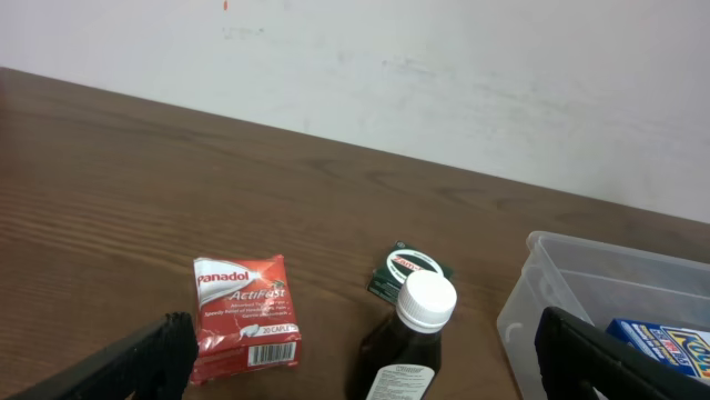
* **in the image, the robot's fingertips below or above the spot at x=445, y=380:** Above
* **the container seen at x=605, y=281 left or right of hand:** Right
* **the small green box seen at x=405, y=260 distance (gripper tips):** 26 centimetres
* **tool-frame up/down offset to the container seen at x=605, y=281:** 13 centimetres down
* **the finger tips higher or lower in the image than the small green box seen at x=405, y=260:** Lower
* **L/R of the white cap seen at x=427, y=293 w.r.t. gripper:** Right
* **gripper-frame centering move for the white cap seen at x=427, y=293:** 4 centimetres right, 6 centimetres down
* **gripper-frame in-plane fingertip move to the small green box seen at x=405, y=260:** 5 centimetres right, 13 centimetres down
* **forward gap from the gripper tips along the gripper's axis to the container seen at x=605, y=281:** 18 centimetres
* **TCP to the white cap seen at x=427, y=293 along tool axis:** 8 centimetres
